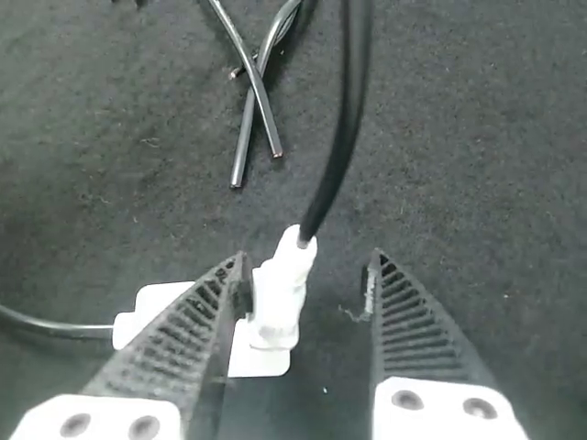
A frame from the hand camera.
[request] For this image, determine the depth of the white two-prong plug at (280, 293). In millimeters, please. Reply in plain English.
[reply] The white two-prong plug at (280, 293) is at a depth of 119 mm.
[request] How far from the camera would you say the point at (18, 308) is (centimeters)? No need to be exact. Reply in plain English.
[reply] The point at (18, 308) appears at a camera distance of 15 cm.
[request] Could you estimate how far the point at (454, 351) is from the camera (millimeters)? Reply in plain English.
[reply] In camera coordinates, the point at (454, 351) has a depth of 89 mm.
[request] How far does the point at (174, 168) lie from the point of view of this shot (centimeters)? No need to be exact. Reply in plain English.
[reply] The z-distance from the camera to the point at (174, 168) is 17 cm.
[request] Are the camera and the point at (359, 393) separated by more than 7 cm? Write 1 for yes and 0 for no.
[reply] 1
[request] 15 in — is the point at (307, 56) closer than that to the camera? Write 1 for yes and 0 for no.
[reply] 1
